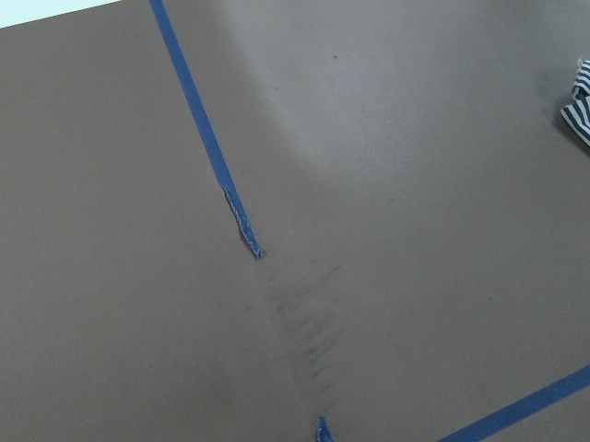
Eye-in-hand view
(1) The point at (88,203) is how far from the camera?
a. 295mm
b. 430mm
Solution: a
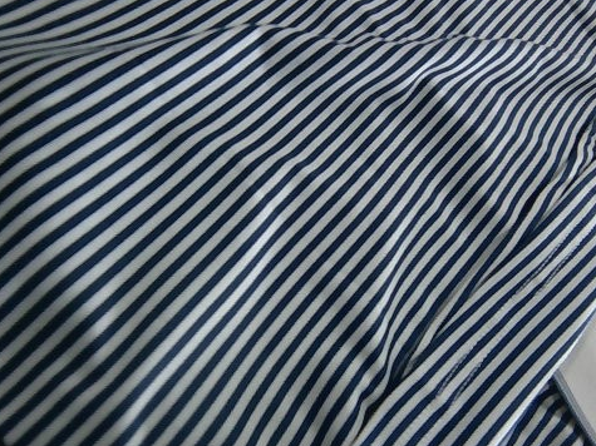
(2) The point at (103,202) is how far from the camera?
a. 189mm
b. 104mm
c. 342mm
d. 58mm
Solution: a
